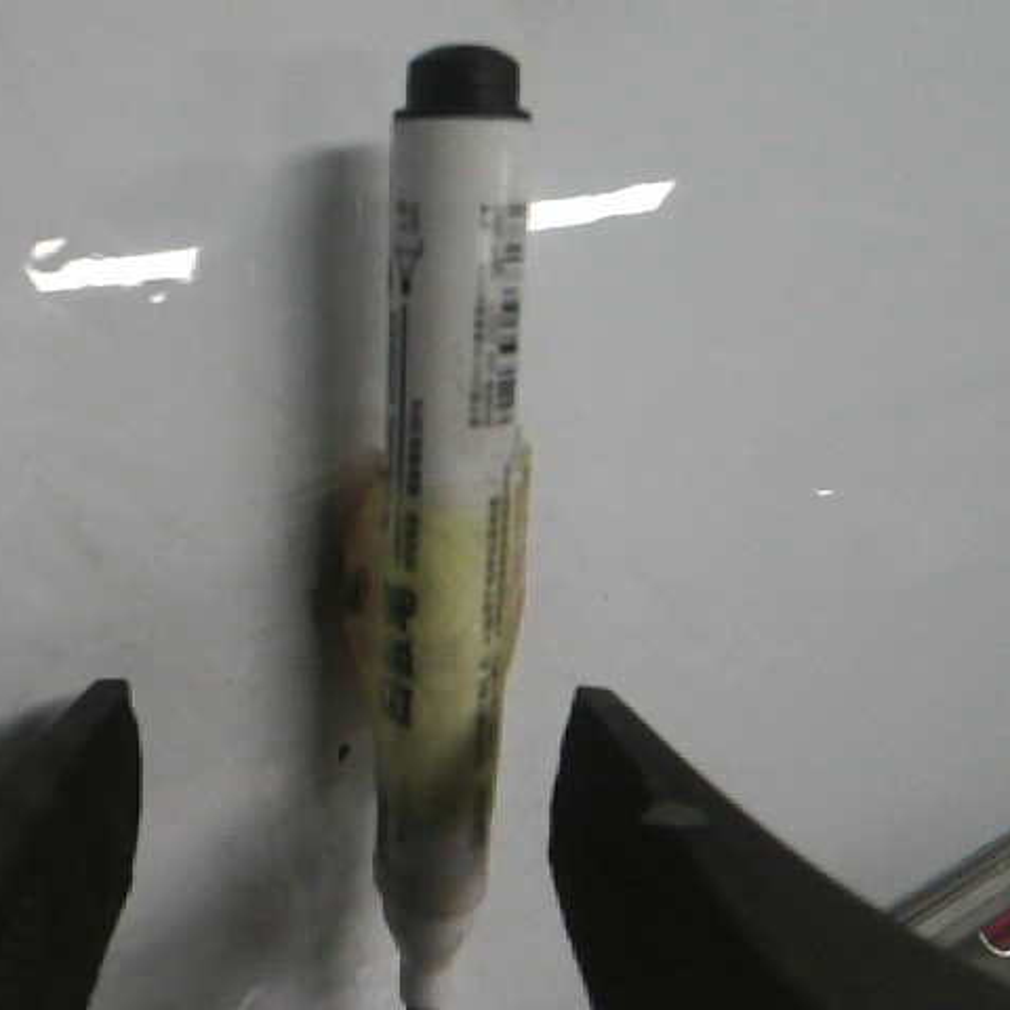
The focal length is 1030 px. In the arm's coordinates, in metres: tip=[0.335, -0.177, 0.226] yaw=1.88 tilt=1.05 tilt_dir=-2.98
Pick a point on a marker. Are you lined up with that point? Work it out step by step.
Marker: pixel (459, 466)
Where the gripper would land if lowered straight down: (266, 875)
Error right in the picture ≈ 0.005 m
Error up in the picture ≈ 0.026 m
Picture right, in the arm's axes = (cos(yaw), sin(yaw)) = (cos(1.88), sin(1.88)) = (-0.304, 0.953)
Picture up, in the arm's axes = (-sin(yaw), cos(yaw)) = (-0.953, -0.304)
Move = error right · picture right + error up · picture up = 0.005 · (-0.304, 0.953) + 0.026 · (-0.953, -0.304) = (-0.026, -0.003) m
Goal = tip + move = (0.335, -0.177) + (-0.026, -0.003) = (0.309, -0.180) m
Length of the move = √((-0.026)² + (-0.003)²) = 0.026 m
Lined up (within 0.02 m)? 0.026 ≥ 0.02, so no
